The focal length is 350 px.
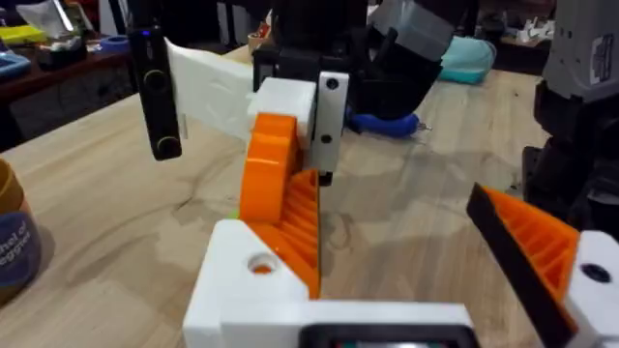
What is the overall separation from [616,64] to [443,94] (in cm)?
42.2

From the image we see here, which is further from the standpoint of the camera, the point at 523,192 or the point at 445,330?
the point at 523,192

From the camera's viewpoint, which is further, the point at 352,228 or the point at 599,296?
the point at 352,228

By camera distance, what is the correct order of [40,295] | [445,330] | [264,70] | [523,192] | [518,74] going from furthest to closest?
[518,74] > [523,192] > [40,295] > [264,70] > [445,330]

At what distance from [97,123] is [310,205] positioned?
1.964ft

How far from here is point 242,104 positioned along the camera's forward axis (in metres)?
0.21

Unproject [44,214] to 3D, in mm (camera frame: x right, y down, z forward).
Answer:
(-304, 42, 408)

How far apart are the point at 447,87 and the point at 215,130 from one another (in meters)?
0.49

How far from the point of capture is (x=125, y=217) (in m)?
0.41

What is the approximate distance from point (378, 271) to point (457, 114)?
1.347 ft

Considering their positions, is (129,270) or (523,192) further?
(523,192)

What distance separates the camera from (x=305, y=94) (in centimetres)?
17.0

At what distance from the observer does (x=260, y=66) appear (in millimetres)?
202

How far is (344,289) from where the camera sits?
1.083 feet

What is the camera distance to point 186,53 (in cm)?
21.9

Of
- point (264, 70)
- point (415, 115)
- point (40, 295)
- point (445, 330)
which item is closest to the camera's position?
point (445, 330)

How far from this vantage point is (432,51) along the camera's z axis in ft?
0.97

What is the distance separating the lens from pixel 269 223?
0.10m

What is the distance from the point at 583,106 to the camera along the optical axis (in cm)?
32.5

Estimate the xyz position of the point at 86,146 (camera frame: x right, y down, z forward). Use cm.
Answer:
(-33.0, -4.7, 52.8)

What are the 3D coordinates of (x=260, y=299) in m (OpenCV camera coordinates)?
(-0.010, 0.025, 0.074)

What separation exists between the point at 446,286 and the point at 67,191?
1.490 ft

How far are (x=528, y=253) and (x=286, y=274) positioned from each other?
73mm
